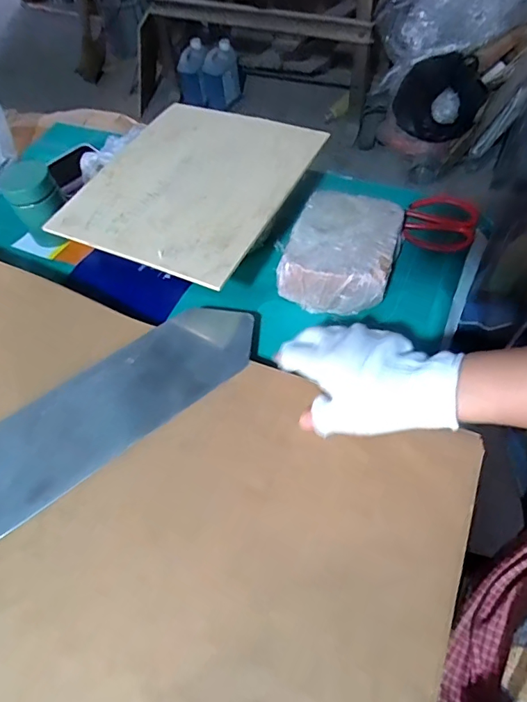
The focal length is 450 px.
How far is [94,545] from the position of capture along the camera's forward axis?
1.182 feet

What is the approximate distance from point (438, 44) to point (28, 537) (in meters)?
2.003

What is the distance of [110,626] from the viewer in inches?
13.15

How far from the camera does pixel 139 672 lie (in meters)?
0.318

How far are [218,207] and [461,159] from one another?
147.9 cm

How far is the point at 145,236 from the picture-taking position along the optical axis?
0.494 meters

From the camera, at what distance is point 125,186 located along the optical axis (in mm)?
549

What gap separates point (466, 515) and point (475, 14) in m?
1.929

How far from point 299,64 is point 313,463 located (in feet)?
6.834

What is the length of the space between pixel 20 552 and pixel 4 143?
0.643 m

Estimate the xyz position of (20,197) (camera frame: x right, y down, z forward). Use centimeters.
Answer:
(-30.1, -19.0, 56.1)

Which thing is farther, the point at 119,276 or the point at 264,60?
the point at 264,60

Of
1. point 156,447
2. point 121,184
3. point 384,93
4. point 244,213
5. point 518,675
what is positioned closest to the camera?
point 518,675

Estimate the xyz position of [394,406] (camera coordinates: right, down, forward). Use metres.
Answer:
(0.103, 0.043, 0.355)

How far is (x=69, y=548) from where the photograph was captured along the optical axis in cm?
36.1

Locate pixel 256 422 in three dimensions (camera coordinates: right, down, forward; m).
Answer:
(-0.006, 0.066, 0.417)

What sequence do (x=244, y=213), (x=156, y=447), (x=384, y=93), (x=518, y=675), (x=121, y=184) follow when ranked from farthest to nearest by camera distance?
1. (x=384, y=93)
2. (x=121, y=184)
3. (x=244, y=213)
4. (x=156, y=447)
5. (x=518, y=675)

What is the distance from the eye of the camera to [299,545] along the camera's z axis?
0.353m

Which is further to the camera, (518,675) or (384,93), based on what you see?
(384,93)

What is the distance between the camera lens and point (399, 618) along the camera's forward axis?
321 mm

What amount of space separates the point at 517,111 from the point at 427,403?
1.456 metres

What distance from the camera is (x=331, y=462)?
389 millimetres

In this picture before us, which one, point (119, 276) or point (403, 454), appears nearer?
point (403, 454)
